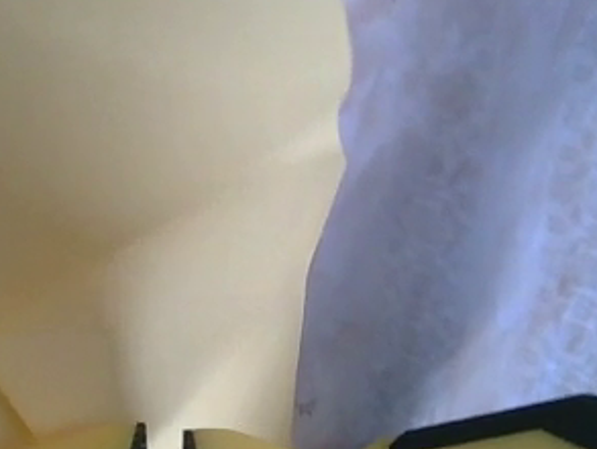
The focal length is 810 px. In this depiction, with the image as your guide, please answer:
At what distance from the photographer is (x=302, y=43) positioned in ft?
0.365

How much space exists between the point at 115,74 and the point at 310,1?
38 millimetres

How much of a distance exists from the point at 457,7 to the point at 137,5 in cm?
8.8

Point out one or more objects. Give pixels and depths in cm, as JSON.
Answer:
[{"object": "paper", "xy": [74, 23], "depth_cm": 7.7}]

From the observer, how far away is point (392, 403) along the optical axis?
0.182 m

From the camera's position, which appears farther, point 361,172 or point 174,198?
point 361,172

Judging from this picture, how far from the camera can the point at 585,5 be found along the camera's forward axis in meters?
0.223

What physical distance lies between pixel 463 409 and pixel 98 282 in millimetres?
160

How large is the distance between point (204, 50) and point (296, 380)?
0.065 m

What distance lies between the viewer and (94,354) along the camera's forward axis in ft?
0.292

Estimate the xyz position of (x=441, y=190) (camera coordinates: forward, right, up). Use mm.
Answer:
(173, 29, 7)

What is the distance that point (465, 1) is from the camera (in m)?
0.158

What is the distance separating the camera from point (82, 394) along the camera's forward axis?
89mm

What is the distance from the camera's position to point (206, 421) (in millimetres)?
112

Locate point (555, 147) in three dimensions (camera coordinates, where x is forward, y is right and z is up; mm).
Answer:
(233, 69, 21)

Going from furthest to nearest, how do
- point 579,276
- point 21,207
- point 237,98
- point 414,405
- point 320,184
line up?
1. point 579,276
2. point 414,405
3. point 320,184
4. point 237,98
5. point 21,207

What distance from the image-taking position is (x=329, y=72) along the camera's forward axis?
0.119 m

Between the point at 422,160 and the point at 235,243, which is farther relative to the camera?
the point at 422,160
